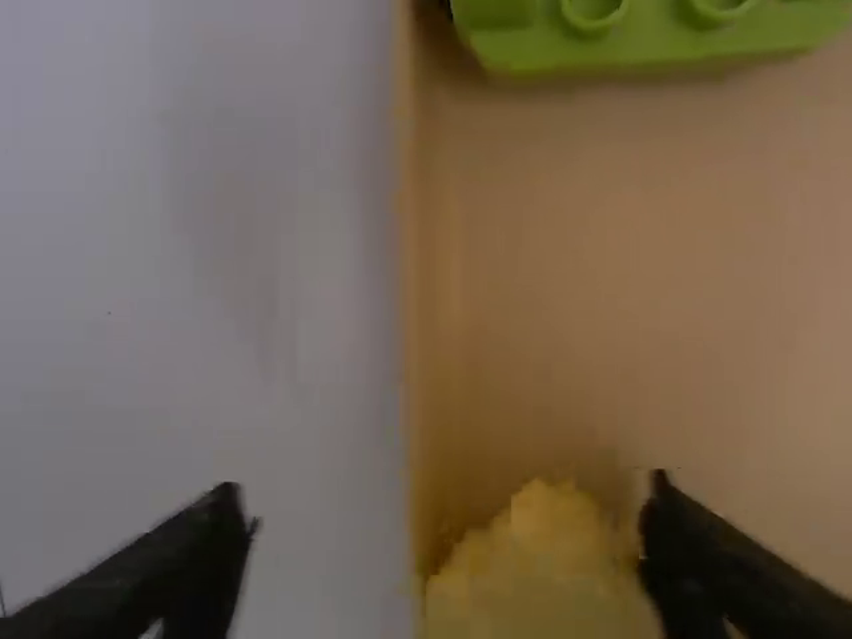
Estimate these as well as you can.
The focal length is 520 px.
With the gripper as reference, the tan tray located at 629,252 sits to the right.
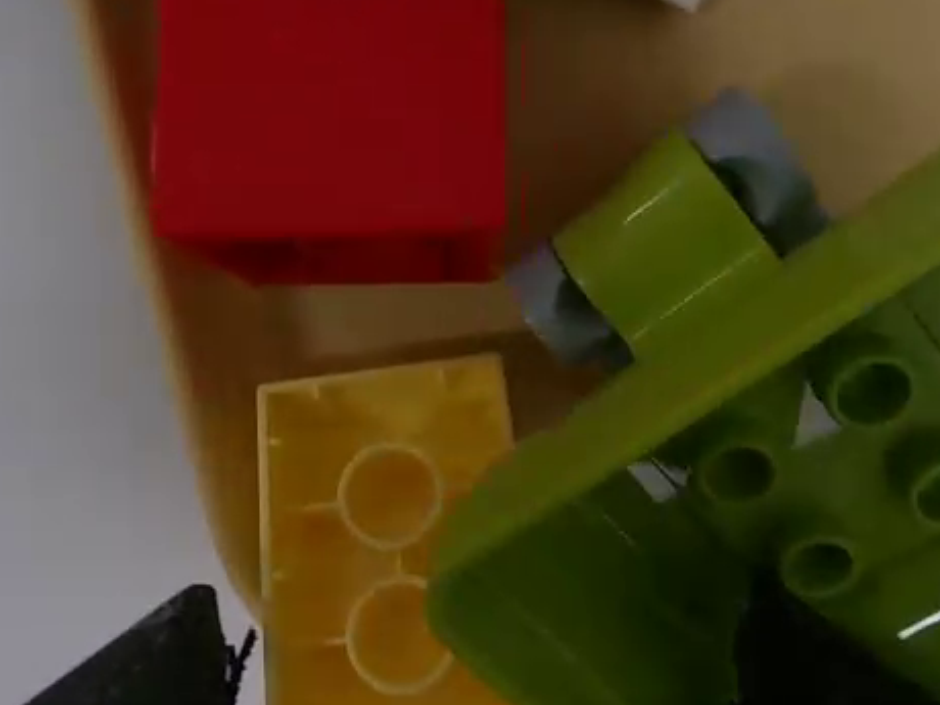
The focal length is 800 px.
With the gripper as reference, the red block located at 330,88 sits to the left.
